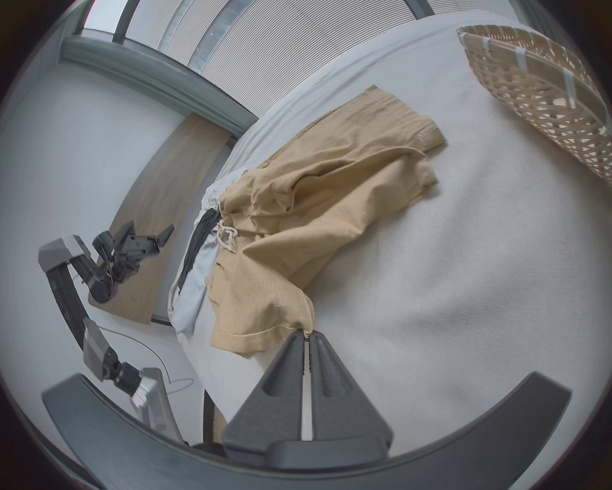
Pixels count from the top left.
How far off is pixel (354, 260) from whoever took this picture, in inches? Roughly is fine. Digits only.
6
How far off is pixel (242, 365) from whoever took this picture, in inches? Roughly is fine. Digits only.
8
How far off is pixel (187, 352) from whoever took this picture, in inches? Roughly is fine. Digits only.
15
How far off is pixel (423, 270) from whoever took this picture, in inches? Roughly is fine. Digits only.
4
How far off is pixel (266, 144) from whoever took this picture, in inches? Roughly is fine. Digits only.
20
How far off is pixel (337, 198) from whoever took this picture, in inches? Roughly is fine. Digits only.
7
